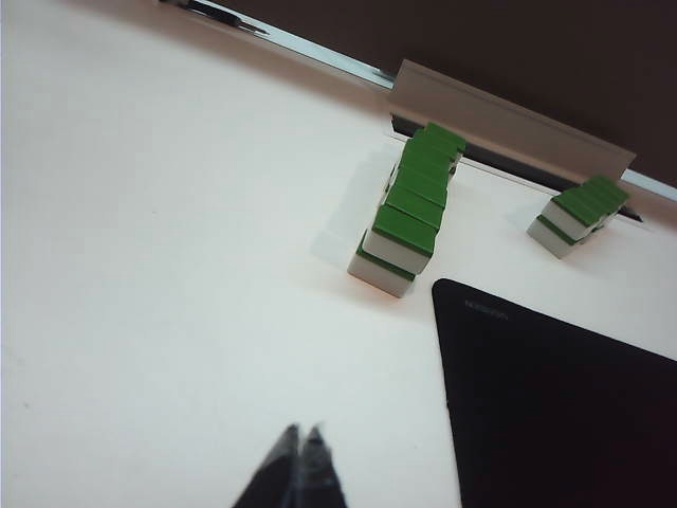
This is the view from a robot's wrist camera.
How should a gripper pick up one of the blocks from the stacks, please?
Gently, by its opposite sides, from the top.
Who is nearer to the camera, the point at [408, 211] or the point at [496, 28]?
point at [408, 211]
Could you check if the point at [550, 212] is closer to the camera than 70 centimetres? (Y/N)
Y
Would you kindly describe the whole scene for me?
A white surface fills most of the view, with two stacks of green-topped white blocks on it and a flat black item with rounded corners at the lower right. A pale, long bar and a dark pen-like object lie along the far edge, with a dark brown area beyond. The blurry dark tips of what seems to be the gripper are visible at the bottom.
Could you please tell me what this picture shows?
It shows two stacked groups of green-and-white blocks, which look like mahjong tiles, on a white surface near a flat black object.
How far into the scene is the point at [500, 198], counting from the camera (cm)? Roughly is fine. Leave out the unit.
53
